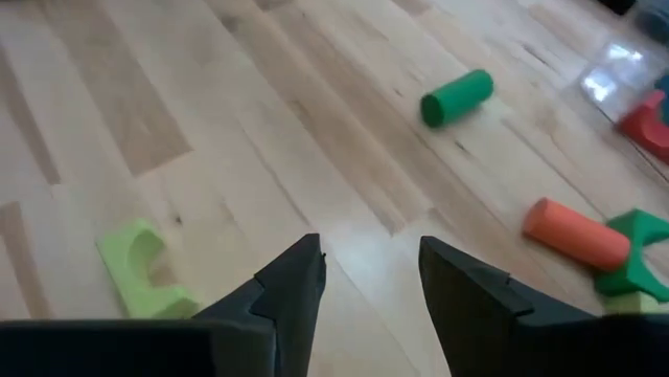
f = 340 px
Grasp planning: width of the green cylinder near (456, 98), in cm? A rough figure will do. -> around 3 cm
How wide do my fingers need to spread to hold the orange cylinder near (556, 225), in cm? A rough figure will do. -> around 3 cm
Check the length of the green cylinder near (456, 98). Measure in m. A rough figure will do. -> around 0.07 m
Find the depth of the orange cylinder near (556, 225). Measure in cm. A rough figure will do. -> around 24 cm
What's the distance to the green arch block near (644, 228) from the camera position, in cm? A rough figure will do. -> around 24 cm
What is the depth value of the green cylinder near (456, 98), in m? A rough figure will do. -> around 0.28 m
